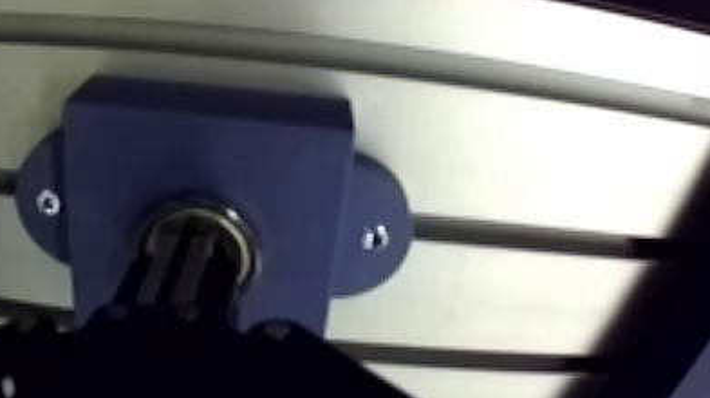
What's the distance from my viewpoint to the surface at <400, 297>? I'd estimate 22.2cm.
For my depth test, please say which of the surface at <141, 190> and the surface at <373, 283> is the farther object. The surface at <373, 283> is farther.
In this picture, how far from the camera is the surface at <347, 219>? 19.8cm.
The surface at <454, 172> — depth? Close to 20.5cm.
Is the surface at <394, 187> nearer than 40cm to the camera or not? Yes.
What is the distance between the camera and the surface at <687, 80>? 19.3cm or so.
